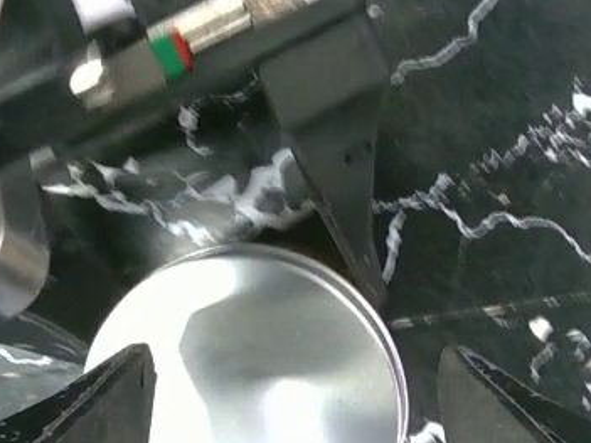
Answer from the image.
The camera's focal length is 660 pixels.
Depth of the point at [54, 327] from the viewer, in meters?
0.177 meters
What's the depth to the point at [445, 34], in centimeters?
22.3 centimeters
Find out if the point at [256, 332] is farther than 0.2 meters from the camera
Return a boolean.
False
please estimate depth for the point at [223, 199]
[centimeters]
23.1 centimeters
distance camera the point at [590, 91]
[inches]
8.7 inches
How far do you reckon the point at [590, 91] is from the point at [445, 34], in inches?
2.0 inches
